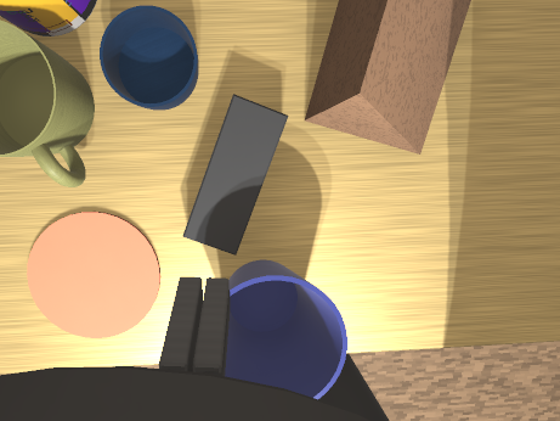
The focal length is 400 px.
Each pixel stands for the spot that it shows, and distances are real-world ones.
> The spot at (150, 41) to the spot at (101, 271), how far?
0.172 meters
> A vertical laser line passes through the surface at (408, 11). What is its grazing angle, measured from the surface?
36 deg
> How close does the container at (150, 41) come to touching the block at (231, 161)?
0.027 meters
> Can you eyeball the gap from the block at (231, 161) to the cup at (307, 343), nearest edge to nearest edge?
0.012 meters
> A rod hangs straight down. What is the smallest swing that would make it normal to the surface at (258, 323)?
0 deg
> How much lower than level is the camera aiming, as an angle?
80 deg
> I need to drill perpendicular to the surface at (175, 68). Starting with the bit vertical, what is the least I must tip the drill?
0 deg
